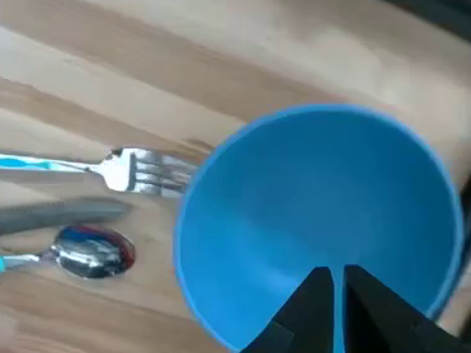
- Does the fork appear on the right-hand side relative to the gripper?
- nope
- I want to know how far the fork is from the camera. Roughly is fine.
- Estimated at 26 cm.
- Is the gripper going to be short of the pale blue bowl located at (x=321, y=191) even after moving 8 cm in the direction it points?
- yep
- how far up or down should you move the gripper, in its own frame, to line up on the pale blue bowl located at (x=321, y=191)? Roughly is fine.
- The gripper should go 3 cm down.
